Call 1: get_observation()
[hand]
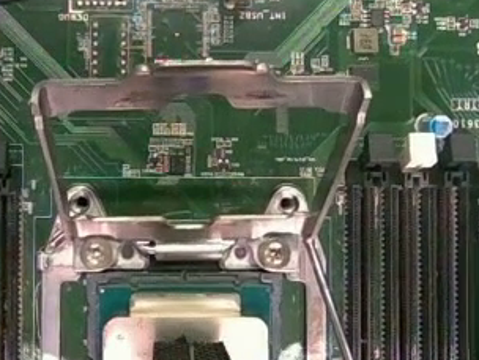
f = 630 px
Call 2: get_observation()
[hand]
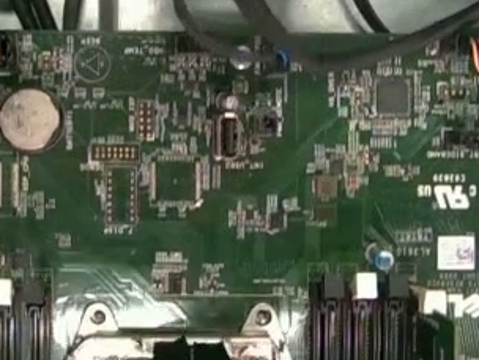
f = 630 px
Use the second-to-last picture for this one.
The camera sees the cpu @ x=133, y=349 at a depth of 16.2 cm.
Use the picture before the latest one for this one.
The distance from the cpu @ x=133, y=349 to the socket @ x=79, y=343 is 1.6 cm.
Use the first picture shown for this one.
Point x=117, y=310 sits 16.4 cm from the camera.
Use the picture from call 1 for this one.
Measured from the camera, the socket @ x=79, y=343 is 16.7 cm away.
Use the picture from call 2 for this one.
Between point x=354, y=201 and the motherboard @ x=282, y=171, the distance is 2.7 cm.
